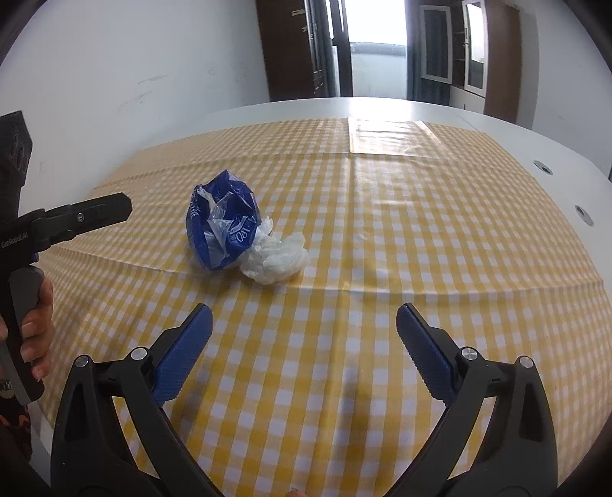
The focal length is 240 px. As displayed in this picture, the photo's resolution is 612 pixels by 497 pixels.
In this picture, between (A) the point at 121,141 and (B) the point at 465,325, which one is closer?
(B) the point at 465,325

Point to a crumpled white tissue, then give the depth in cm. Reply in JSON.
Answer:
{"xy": [274, 258], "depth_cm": 17.9}

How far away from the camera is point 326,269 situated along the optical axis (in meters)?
0.20

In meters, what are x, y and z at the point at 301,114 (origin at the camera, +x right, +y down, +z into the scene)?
(-0.010, -0.374, 0.608)

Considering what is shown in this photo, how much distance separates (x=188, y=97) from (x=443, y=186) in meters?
1.25

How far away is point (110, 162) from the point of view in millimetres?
602

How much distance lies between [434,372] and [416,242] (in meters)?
0.16

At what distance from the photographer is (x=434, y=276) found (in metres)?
0.18

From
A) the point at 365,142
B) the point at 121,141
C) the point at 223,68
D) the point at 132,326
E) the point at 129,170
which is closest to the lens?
the point at 132,326

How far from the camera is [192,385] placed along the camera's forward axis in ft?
0.44

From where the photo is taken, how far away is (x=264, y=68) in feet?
5.67

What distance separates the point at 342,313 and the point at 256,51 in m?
2.25

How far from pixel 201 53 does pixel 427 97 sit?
260.6 cm

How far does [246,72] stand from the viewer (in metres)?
1.45

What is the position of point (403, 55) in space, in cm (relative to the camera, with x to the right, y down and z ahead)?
(130.1, -248.0, 214.8)

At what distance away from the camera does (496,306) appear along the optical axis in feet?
0.48

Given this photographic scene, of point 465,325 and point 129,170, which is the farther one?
point 129,170

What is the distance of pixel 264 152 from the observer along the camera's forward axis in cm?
41.3
